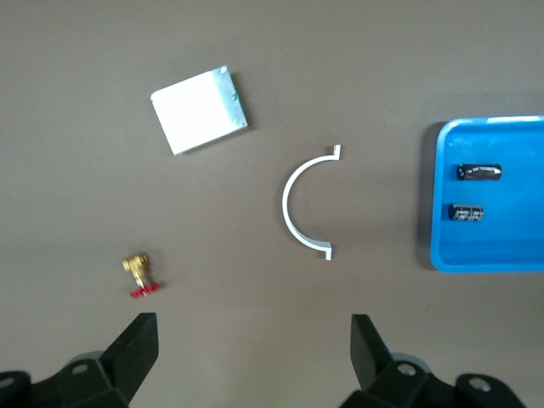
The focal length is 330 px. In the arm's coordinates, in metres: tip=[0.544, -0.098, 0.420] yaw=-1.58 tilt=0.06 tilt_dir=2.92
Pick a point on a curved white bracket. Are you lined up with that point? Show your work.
Curved white bracket: at (320, 246)
Where the gripper would land: (272, 207)
Offset right in the picture ≈ 0.084 m
Offset up in the picture ≈ -0.067 m
Picture right, in the arm's axes = (cos(yaw), sin(yaw)) = (cos(-1.58), sin(-1.58)) = (-0.009, -1.000)
Picture up, in the arm's axes = (-sin(yaw), cos(yaw)) = (1.000, -0.009)
Move = offset right * picture right + offset up * picture up = 0.084 * (-0.009, -1.000) + (-0.067) * (1.000, -0.009) = (-0.068, -0.083) m
New position = tip + move = (0.544, -0.098) + (-0.068, -0.083) = (0.476, -0.181) m
Length of the move = sqrt((-0.068)^2 + (-0.083)^2) = 0.107 m
Lined up (within 0.02 m)? 0.107 >= 0.02, so no
